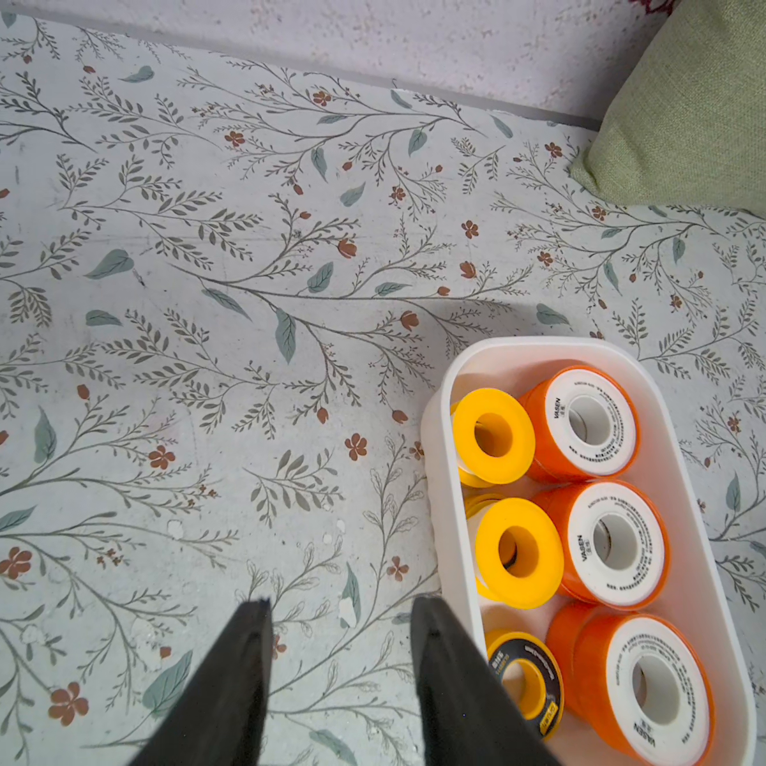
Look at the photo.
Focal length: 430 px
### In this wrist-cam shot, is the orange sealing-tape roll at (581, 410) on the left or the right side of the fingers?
right

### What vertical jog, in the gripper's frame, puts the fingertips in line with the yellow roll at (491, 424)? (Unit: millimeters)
down by 66 millimeters

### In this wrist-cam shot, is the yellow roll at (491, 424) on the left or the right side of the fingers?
right

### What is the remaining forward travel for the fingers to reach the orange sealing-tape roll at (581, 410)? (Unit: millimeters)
193 millimeters

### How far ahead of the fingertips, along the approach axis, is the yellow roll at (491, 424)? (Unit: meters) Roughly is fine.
0.18 meters

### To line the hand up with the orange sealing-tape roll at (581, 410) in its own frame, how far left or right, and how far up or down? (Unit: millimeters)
right by 157 millimeters, down by 64 millimeters

